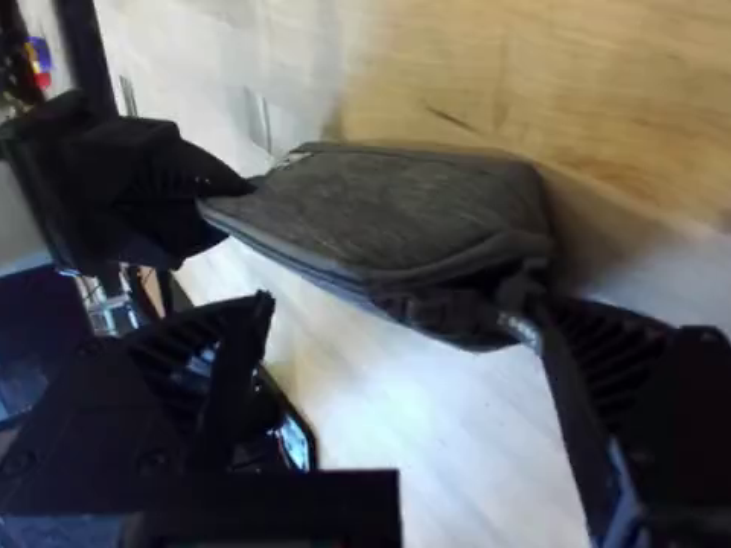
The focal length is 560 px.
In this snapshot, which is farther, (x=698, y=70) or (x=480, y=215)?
(x=480, y=215)

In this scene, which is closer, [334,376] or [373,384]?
[373,384]

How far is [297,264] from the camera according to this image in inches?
9.03

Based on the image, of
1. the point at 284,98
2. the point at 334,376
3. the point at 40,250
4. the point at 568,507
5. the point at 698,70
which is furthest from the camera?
the point at 334,376

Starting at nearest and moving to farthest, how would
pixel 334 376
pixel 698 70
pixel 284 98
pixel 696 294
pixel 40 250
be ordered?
pixel 698 70
pixel 696 294
pixel 40 250
pixel 284 98
pixel 334 376

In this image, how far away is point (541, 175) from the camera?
230 mm

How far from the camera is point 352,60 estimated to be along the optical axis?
1.061 ft

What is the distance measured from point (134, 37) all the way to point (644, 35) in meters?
0.694

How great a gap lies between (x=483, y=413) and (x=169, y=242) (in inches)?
8.53

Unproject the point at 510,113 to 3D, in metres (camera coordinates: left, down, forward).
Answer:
(-0.062, -0.069, 0.234)

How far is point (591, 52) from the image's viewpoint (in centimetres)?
19.5

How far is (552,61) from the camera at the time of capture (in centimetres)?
21.0

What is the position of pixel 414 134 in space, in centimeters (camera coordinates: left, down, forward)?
(-2.6, -7.4, 29.4)

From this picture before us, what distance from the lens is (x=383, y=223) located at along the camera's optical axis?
21.7 cm

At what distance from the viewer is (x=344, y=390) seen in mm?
483

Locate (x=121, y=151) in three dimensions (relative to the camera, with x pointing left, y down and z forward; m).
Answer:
(0.136, -0.069, 0.318)

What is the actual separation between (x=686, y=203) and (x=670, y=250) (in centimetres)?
1.8

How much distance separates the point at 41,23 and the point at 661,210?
293.0 cm

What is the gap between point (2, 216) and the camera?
0.338 metres

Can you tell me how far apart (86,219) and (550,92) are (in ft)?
0.914

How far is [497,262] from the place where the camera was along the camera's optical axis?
8.11 inches

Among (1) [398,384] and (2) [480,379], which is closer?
(2) [480,379]

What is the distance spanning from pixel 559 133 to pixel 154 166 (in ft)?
0.742
